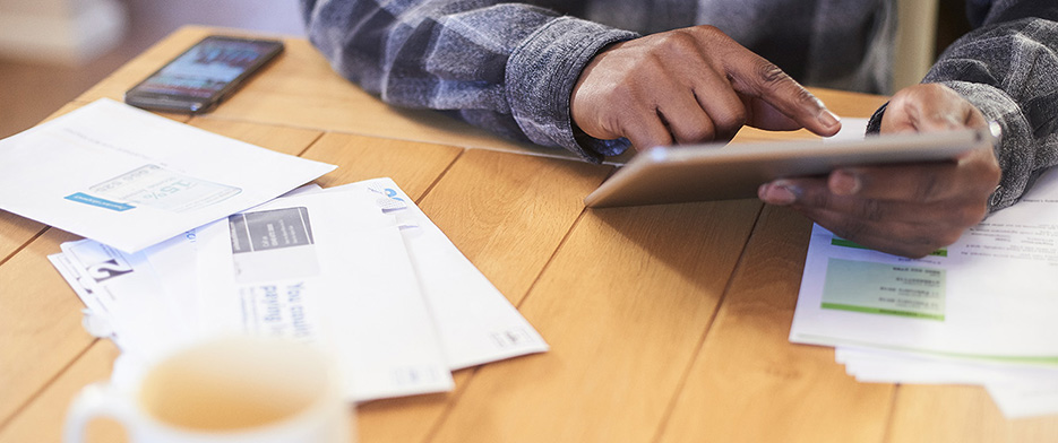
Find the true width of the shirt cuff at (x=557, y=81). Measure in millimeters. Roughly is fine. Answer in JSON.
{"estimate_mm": 90}
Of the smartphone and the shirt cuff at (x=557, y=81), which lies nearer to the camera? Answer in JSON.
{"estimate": "shirt cuff"}
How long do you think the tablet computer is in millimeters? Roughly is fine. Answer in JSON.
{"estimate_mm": 211}
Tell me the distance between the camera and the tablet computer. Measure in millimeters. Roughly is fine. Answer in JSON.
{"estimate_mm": 686}
